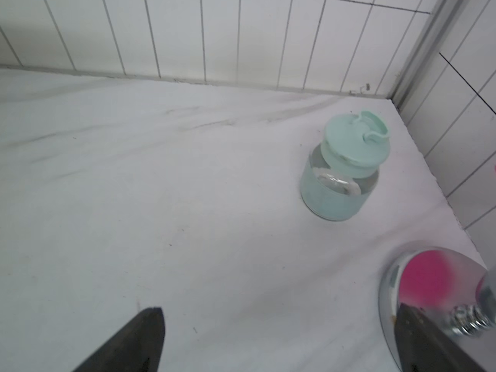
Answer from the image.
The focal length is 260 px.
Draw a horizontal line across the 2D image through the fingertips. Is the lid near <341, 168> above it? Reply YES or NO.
YES
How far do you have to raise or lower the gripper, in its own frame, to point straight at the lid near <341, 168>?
down: 2.3 centimetres
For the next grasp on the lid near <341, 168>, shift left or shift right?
right
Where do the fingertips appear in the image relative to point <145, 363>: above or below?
above
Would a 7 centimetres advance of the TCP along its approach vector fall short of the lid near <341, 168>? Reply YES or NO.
YES
